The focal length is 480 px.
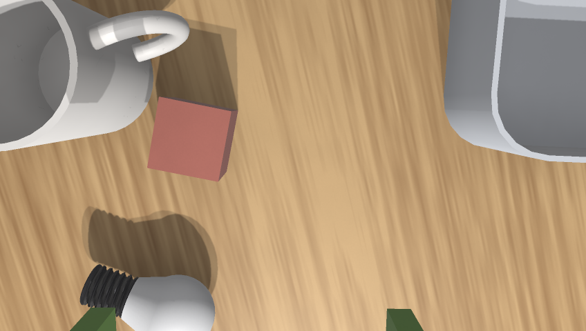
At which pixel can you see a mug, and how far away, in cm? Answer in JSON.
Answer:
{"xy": [95, 74], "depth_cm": 20.6}

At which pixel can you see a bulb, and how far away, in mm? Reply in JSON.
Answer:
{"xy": [151, 300], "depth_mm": 276}

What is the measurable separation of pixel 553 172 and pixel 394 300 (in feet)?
0.43

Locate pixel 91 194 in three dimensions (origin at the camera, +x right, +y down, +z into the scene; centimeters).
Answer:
(-12.8, 1.9, 30.6)

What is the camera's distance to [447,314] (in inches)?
12.64

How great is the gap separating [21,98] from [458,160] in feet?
0.86

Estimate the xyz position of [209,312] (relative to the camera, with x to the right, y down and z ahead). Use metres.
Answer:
(-0.050, 0.087, 0.284)

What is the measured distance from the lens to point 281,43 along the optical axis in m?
0.30

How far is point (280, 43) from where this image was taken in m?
0.30

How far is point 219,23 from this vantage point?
0.29 meters

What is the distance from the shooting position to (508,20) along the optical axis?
11.56 inches

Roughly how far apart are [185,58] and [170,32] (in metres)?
0.07

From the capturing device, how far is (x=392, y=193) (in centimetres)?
31.0

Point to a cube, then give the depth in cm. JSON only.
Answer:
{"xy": [192, 138], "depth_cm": 26.3}

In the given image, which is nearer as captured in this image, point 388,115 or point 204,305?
point 204,305

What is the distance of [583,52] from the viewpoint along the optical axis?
0.30 m

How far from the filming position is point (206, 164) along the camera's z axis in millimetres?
265

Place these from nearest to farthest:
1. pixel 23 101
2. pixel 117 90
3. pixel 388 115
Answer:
pixel 117 90 < pixel 23 101 < pixel 388 115

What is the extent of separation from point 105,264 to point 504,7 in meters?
0.28
